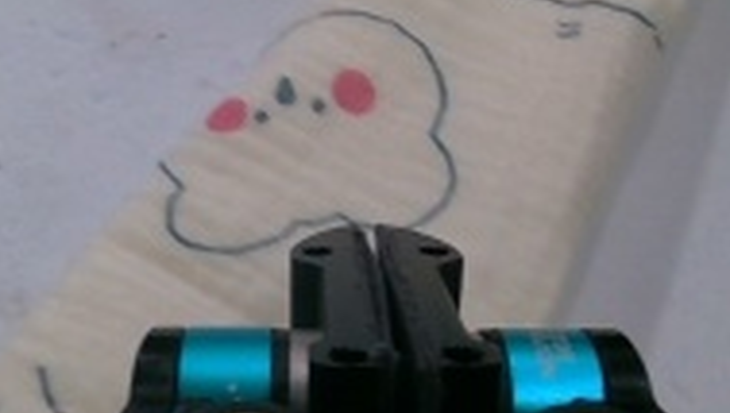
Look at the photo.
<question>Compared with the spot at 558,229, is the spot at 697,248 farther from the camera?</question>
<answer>Yes.</answer>
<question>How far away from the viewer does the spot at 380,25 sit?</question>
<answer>Maybe 14.8 cm.</answer>
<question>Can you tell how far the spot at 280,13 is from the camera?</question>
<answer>Roughly 19.9 cm.</answer>
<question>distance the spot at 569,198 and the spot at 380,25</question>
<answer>4.6 cm or so.</answer>
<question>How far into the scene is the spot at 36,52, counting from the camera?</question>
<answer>Approximately 17.9 cm.</answer>
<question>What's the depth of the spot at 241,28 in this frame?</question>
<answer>19.4 cm, roughly.</answer>
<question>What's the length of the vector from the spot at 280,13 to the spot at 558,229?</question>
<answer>They're about 10.1 cm apart.</answer>
